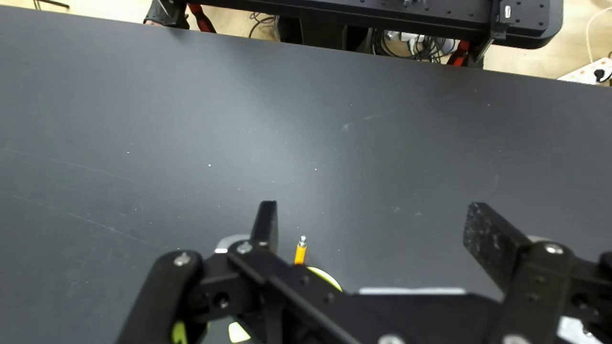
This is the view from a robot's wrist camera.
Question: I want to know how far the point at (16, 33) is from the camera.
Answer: Roughly 56.6cm from the viewpoint.

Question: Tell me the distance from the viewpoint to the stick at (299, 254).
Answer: Roughly 31.2cm from the viewpoint.

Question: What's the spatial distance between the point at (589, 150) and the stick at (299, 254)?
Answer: Looks like 40.3cm.

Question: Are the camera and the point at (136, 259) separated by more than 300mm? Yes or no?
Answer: Yes.

